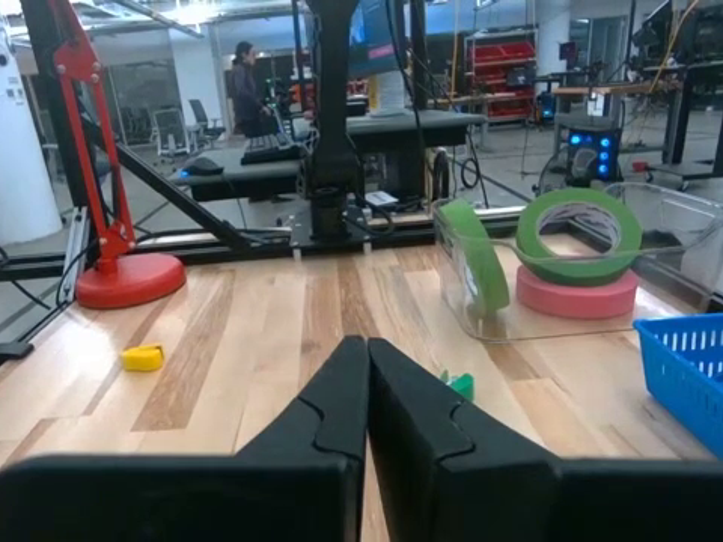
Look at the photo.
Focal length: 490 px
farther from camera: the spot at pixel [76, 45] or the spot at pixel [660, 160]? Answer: spot at pixel [660, 160]
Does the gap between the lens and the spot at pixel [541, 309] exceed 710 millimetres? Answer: No.
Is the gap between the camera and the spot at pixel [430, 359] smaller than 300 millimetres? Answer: No.
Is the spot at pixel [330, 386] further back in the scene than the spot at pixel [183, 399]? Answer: No.
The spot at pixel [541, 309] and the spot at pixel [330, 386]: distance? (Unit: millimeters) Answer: 489
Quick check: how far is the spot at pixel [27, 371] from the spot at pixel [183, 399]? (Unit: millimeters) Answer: 192
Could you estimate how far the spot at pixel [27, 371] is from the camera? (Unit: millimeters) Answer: 469
